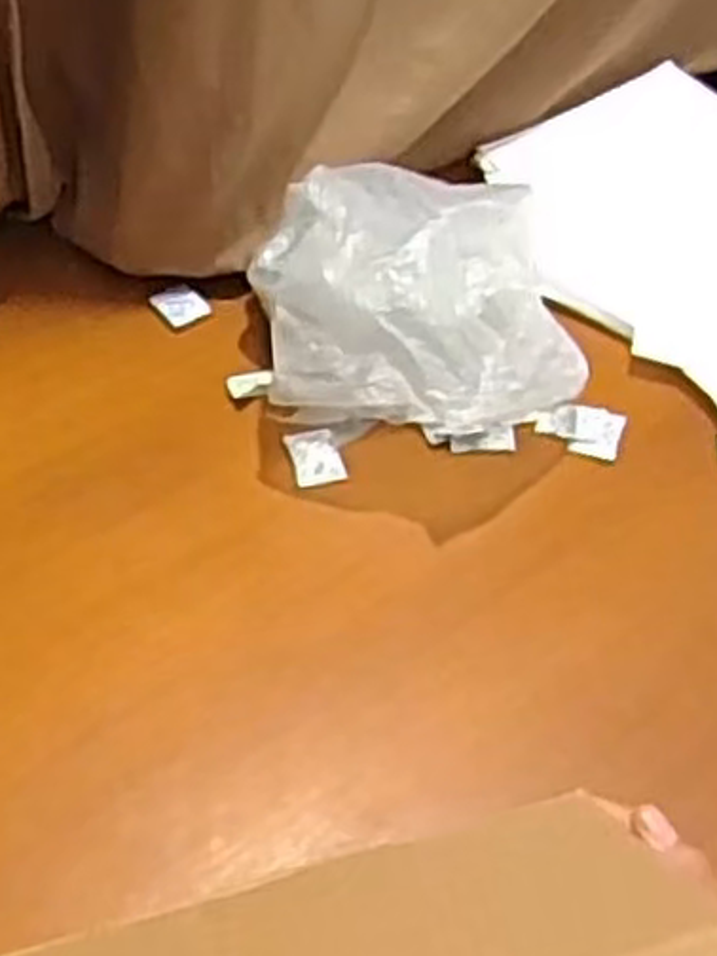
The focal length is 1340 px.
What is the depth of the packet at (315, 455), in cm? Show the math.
Endpoints: (307, 430), (323, 487)
Physical span ≈ 3.6 cm
Apparent span = √((323 - 307)² + (487 - 430)²) = 59 px
Distance from the camera = focal length × physical span / apparent span = 1340 × 3.6 / 59 = 81.8 cm
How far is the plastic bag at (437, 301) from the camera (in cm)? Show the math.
Endpoints: (269, 353), (583, 355)
Physical span ≈ 19.1 cm
Apparent span = √((583 - 269)² + (355 - 353)²) = 314 px
Distance from the camera = focal length × physical span / apparent span = 1340 × 19.1 / 314 = 81.5 cm
